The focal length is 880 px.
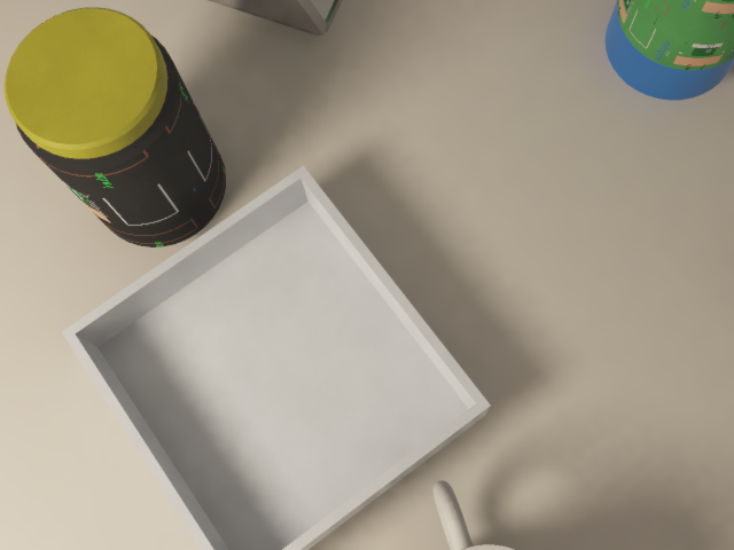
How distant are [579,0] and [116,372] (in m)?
0.407

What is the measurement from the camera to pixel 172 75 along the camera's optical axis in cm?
47.3

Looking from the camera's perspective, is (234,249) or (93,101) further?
(234,249)

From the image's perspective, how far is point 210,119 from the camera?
613mm

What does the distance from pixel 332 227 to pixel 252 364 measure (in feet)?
0.332

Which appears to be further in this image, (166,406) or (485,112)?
(485,112)

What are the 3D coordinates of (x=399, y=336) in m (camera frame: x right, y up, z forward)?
(0.021, -0.039, 0.559)

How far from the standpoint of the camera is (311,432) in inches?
21.42

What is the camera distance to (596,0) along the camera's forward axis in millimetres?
624

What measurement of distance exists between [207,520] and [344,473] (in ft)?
0.282

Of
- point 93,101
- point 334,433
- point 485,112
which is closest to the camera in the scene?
point 93,101

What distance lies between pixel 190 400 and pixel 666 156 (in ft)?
1.146

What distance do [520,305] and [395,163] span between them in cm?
12.8

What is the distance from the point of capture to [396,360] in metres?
0.554

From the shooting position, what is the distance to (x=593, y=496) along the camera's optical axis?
527 millimetres

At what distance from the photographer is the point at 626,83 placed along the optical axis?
1.981 feet

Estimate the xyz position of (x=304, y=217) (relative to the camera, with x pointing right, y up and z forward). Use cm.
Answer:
(-4.1, 3.8, 58.5)

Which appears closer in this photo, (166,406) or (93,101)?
(93,101)

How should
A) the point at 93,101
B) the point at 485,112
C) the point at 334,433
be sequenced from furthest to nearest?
the point at 485,112
the point at 334,433
the point at 93,101

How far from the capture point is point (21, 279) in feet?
1.924

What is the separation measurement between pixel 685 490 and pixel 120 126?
1.254 feet

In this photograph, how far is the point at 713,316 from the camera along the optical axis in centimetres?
55.5

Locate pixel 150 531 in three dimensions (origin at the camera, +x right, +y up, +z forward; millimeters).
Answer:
(-131, -155, 535)
